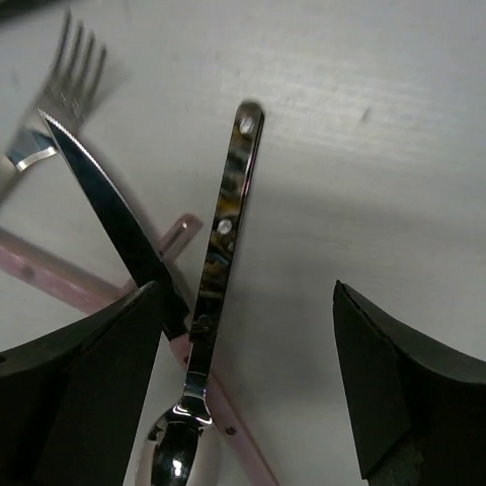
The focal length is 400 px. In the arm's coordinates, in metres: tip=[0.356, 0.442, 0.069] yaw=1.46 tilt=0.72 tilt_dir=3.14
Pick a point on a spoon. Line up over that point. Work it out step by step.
Spoon: pixel (175, 439)
Spot straight below the gripper: (260, 267)
Offset right in the image ≈ -0.038 m
Offset up in the image ≈ -0.081 m
Image right, in the arm's axes = (cos(yaw), sin(yaw)) = (cos(1.46), sin(1.46)) = (0.111, 0.994)
Image up, in the arm's axes = (-sin(yaw), cos(yaw)) = (-0.994, 0.111)
Move = offset right * image right + offset up * image up = -0.038 * (0.111, 0.994) + (-0.081) * (-0.994, 0.111) = (0.076, -0.047) m
Goal = tip + move = (0.356, 0.442) + (0.076, -0.047) = (0.432, 0.395) m
Distance to move = sqrt(0.076^2 + (-0.047)^2) = 0.089 m
Already lined up (within 0.02 m)? 0.089 >= 0.02, so no
